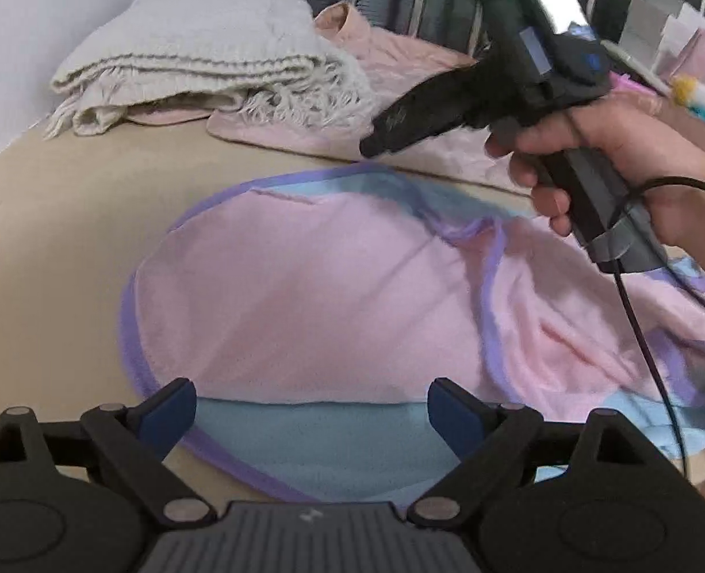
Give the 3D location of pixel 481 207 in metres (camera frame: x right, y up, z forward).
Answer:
(0.106, 0.064, 0.339)

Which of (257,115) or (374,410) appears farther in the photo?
(257,115)

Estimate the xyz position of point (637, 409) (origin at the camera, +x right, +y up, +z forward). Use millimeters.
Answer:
(162, -69, 197)

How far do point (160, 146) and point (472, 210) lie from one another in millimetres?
273

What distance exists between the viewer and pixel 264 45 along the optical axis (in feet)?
1.24

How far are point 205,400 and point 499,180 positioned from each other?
336mm

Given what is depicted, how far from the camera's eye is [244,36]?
0.38 m

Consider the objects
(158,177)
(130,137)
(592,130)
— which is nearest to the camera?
(592,130)

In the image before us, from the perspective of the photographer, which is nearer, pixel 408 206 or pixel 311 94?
pixel 408 206

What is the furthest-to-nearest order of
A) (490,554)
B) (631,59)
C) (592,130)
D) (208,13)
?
(631,59), (208,13), (592,130), (490,554)

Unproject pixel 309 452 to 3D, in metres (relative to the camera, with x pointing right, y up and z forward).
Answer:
(-0.016, -0.064, 0.158)

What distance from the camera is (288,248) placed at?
259 mm

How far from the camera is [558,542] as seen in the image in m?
0.05

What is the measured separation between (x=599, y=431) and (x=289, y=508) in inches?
2.61

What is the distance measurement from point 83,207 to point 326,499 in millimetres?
250

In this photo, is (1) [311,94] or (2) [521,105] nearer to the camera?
(2) [521,105]

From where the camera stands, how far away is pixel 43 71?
34.5 cm

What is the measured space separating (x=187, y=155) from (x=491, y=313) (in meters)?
0.27

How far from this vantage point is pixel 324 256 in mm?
258

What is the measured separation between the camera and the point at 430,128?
0.710ft

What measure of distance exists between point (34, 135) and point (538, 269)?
0.48 metres

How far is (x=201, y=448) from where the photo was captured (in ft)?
0.48

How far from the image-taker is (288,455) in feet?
0.51
